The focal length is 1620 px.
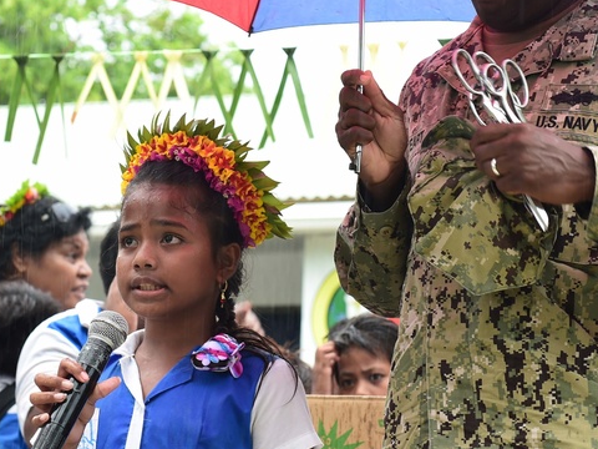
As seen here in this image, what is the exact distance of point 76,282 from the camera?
21.8 ft

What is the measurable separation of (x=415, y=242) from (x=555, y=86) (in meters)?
0.43

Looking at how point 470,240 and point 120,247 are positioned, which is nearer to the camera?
point 470,240

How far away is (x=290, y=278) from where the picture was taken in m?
16.4

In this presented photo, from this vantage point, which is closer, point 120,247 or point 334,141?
point 120,247

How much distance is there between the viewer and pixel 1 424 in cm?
555

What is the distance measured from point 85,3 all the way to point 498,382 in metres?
25.3

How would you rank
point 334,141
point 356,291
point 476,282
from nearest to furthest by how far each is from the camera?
point 476,282 < point 356,291 < point 334,141

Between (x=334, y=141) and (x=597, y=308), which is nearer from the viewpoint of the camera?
(x=597, y=308)

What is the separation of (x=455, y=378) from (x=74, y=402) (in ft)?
2.58

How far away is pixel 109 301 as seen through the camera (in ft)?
15.5

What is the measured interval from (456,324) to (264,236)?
73 centimetres

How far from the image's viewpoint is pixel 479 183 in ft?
10.4

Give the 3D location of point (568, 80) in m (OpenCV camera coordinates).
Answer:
(0.55, -0.29, 3.33)

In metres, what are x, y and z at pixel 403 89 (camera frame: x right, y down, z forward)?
(0.24, -0.32, 3.83)

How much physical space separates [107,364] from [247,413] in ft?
1.23

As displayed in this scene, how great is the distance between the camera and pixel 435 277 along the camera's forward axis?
11.2 feet

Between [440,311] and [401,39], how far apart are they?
25.2ft

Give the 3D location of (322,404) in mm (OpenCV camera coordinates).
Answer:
(68, 541, 4910)

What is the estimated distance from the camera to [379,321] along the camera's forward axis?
21.7ft

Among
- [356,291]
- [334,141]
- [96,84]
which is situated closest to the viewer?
[356,291]

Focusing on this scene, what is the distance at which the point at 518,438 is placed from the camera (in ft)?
10.5

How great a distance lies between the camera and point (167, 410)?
12.0 feet
